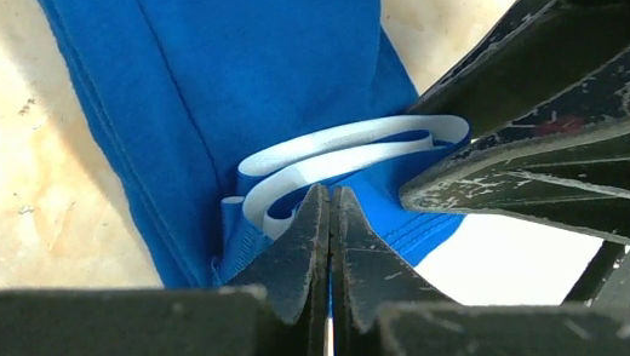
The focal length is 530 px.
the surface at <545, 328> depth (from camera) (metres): 0.03
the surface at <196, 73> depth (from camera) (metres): 0.13
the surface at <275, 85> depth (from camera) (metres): 0.14
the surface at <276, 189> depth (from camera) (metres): 0.14
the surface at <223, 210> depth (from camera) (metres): 0.14
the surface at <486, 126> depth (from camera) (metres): 0.16
